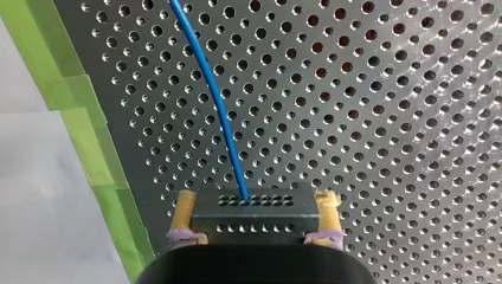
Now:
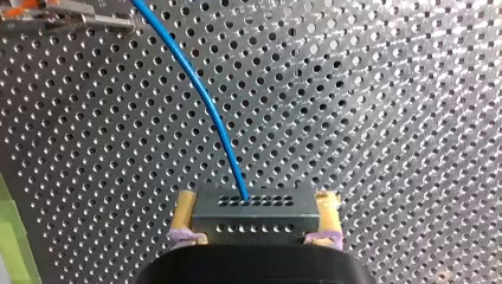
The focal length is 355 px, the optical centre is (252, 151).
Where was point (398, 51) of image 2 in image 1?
out of view
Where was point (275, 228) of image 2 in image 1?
moved
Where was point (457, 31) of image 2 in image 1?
out of view
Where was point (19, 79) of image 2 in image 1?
out of view
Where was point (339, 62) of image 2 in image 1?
out of view
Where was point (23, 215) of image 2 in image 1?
[102, 98]
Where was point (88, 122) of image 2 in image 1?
out of view
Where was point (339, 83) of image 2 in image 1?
out of view
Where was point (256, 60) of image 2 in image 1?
out of view
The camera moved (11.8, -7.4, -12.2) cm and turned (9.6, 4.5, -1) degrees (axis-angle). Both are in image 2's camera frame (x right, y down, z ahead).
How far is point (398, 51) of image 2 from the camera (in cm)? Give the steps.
In image 1: out of view, so can't triangulate
Depth by eye ≈ 36.1 cm
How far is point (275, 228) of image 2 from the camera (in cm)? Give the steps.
In image 1: it moved, so can't triangulate
Depth by eye ≈ 11.4 cm
